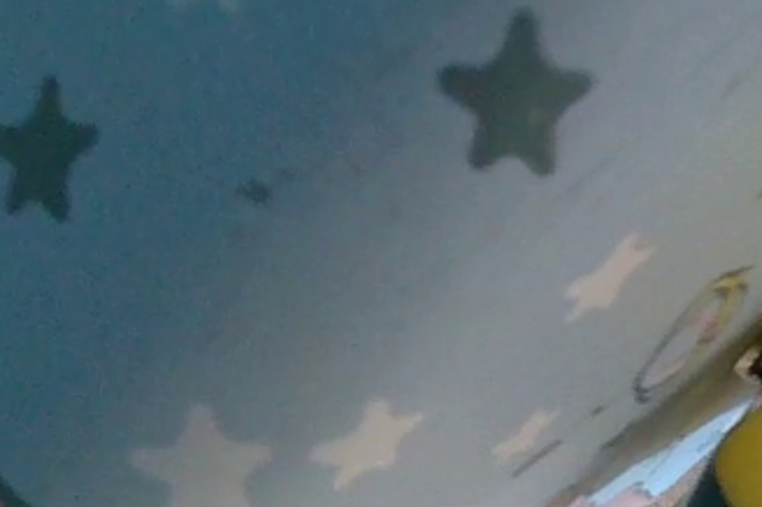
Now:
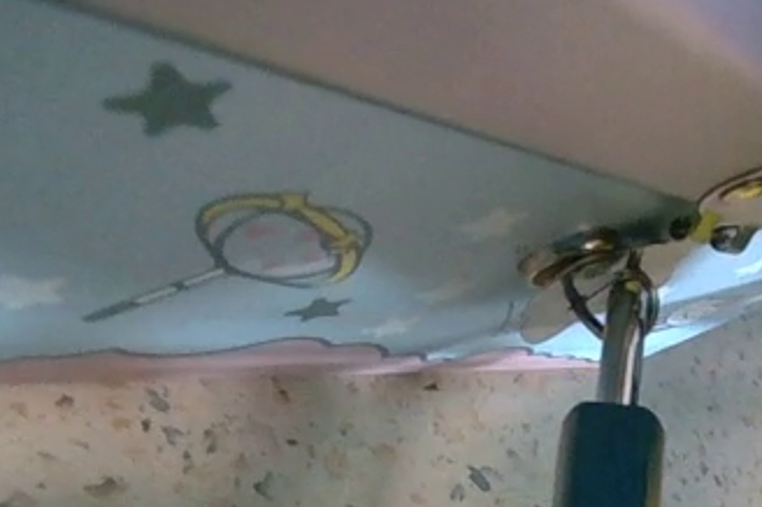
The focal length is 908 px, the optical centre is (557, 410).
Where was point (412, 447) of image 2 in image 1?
out of view
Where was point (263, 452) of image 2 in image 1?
out of view
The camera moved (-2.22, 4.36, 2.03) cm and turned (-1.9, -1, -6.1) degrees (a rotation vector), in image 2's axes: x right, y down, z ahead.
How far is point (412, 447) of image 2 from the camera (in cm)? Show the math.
Same point in image 1: out of view, so can't triangulate
Depth ≈ 13.3 cm
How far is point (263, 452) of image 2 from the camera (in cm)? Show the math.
Same point in image 1: out of view, so can't triangulate
Depth ≈ 11.1 cm
